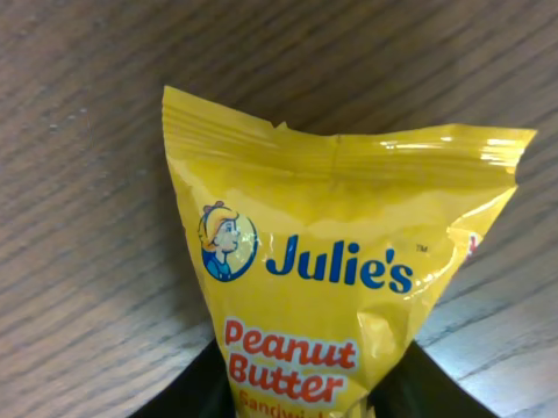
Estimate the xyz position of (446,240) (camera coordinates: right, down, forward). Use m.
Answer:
(0.030, 0.006, 0.065)

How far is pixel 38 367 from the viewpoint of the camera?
0.108 metres

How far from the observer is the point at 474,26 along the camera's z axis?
0.075 m

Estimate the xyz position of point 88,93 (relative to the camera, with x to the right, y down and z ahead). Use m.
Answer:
(-0.042, -0.026, 0.087)

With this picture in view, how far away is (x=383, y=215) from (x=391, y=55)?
0.037 metres

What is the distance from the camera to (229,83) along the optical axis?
0.083 m

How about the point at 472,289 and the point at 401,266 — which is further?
the point at 472,289

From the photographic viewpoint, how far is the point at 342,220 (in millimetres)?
65

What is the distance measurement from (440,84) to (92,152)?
0.080 metres

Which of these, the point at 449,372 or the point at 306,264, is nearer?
the point at 306,264

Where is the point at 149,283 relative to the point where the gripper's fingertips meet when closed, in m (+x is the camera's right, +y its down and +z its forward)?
(-0.040, -0.015, 0.003)

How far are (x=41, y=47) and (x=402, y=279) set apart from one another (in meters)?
0.089

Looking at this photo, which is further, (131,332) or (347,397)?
(131,332)

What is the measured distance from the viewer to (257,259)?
0.220 feet

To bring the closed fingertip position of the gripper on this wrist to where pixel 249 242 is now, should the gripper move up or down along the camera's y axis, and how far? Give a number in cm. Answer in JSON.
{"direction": "up", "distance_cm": 2.9}

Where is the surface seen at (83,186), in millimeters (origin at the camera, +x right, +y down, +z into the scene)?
(-46, -5, 93)

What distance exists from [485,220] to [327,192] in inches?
1.18

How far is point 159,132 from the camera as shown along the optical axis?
3.45 inches

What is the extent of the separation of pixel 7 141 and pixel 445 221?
0.098 metres

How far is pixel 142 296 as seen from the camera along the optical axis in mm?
99

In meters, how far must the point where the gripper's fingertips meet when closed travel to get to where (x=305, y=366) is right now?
0.031

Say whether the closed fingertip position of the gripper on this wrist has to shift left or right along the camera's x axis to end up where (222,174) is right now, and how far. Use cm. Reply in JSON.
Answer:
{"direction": "left", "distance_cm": 1.8}

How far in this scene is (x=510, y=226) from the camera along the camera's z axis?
0.085 m

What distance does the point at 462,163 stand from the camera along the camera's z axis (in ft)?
0.240
